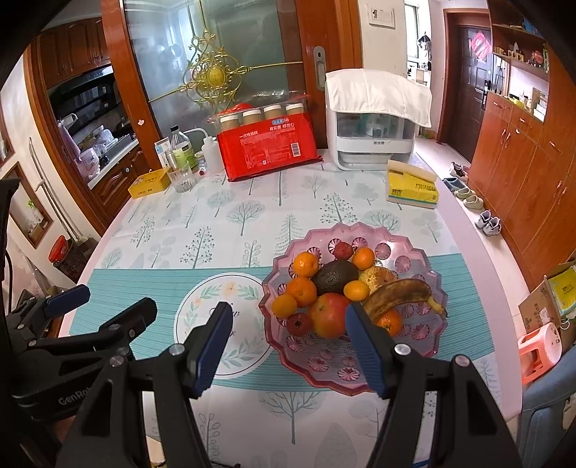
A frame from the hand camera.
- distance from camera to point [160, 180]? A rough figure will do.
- About 0.67 meters.
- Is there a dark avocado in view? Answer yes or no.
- Yes.
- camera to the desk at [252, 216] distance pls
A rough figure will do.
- About 0.53 meters.
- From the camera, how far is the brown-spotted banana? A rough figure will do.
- About 0.26 meters.
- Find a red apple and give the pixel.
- [329, 313]
